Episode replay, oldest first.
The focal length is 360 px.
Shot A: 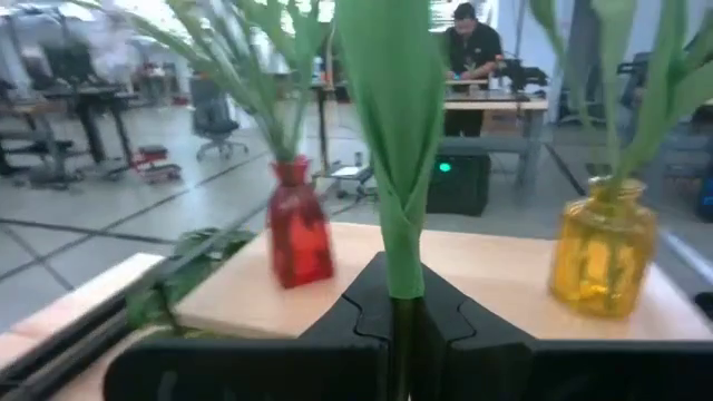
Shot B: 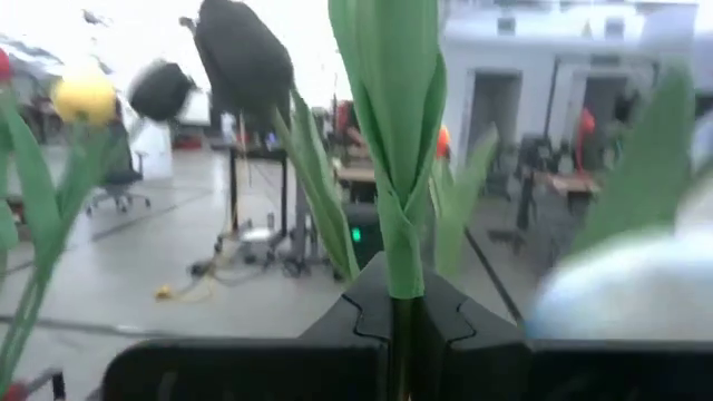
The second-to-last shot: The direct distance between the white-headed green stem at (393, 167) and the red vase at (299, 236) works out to 9.8 in.
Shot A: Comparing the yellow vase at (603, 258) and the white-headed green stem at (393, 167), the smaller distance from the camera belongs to the white-headed green stem.
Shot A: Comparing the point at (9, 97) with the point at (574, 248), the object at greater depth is the point at (9, 97).
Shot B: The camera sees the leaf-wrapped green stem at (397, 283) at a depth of 3.2 in.
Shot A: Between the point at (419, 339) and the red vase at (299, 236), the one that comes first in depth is the point at (419, 339).
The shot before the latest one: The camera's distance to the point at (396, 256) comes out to 3.2 in.
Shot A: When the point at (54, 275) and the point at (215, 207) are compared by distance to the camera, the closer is the point at (54, 275).
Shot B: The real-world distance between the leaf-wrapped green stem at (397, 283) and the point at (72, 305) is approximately 114.3 in.
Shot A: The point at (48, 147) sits 153.4 in from the camera.
